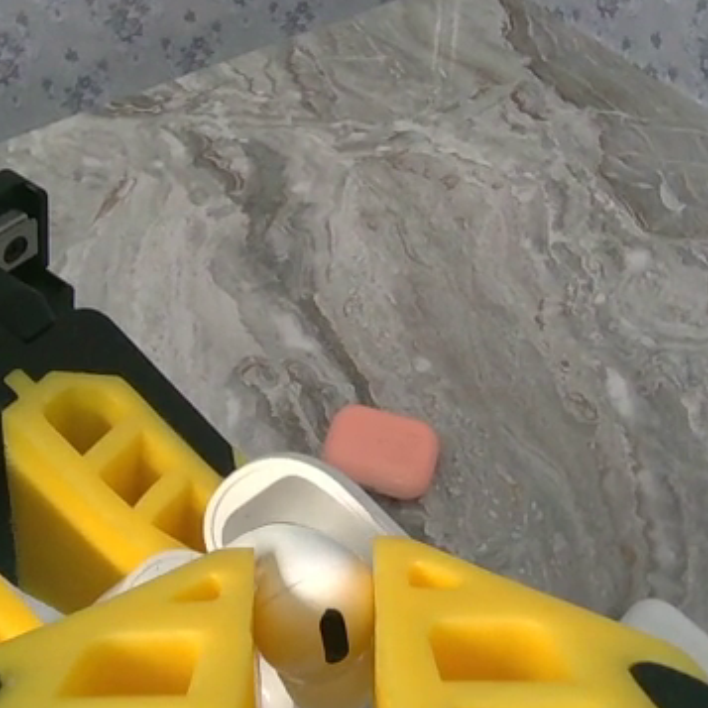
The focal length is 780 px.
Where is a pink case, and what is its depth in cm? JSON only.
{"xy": [381, 451], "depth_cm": 40.8}
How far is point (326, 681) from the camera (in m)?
0.087
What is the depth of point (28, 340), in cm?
12.5
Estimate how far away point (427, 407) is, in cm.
44.8
